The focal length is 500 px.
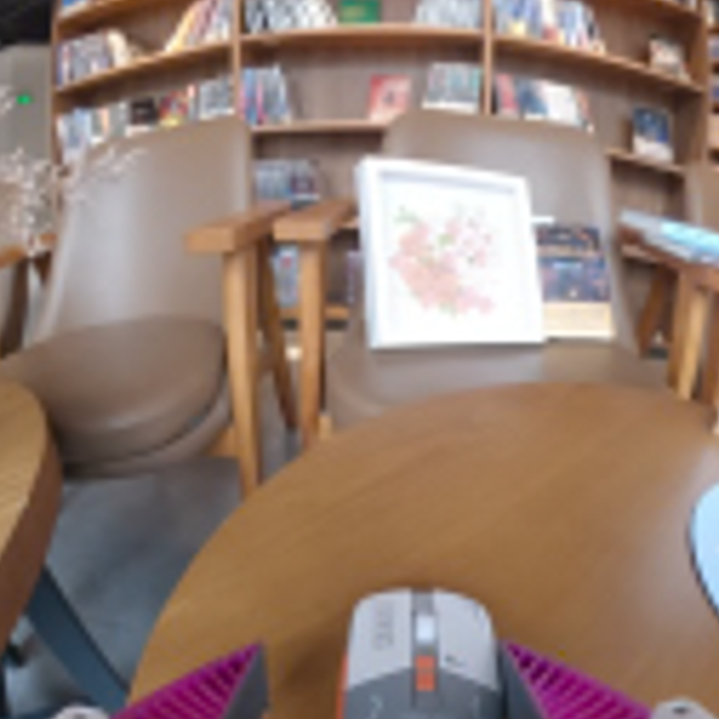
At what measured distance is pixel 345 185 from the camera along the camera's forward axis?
6.334 feet

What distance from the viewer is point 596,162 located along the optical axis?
85.4 cm

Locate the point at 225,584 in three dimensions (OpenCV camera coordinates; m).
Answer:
(-0.070, 0.112, 0.230)

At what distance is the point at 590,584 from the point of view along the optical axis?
225 millimetres

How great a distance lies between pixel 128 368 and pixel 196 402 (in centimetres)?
14.8

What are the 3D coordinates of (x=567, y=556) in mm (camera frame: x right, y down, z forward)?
(116, 105, 245)

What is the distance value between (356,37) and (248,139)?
0.985 meters

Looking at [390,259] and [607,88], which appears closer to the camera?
[390,259]

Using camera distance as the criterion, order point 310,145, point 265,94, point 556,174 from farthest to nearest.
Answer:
point 310,145, point 265,94, point 556,174

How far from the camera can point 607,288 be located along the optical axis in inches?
31.96

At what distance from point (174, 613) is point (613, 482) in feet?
0.944

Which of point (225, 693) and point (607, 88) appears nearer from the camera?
point (225, 693)

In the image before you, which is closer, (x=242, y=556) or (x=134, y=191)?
(x=242, y=556)

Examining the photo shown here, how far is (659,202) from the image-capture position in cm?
182.2

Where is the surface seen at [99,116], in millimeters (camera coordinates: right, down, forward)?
(-1045, -1052, 1645)

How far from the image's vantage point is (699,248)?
573 mm

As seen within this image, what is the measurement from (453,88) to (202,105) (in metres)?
0.896

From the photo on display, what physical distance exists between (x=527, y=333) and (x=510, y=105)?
3.858 feet

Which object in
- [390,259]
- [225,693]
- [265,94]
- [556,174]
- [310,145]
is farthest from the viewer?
[310,145]

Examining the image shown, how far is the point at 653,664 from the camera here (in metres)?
0.174

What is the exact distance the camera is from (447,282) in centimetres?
74.7

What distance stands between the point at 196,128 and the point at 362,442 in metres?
0.867

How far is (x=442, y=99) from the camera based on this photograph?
1.549 meters
